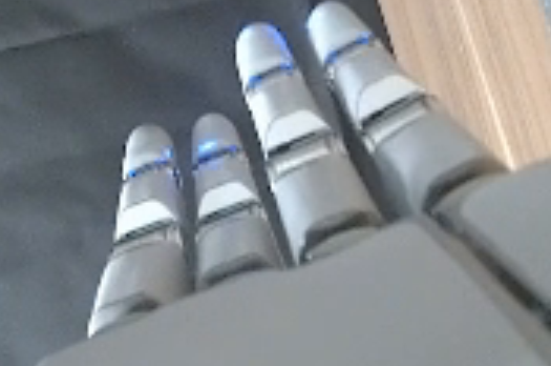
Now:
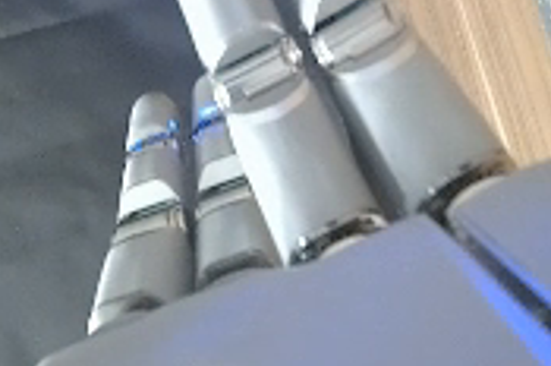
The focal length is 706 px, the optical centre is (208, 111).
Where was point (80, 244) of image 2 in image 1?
[76, 259]
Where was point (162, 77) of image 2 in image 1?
[161, 93]
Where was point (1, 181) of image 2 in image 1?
out of view
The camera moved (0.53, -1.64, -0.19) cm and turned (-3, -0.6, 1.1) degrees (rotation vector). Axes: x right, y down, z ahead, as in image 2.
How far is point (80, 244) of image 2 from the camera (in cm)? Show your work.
Match in image 1: (76, 259)
Lens distortion: small, but non-square pixels can throw off triangulation
Depth ≈ 50.1 cm
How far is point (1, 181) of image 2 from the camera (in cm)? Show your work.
Match in image 1: out of view, so can't triangulate
Depth ≈ 50.7 cm
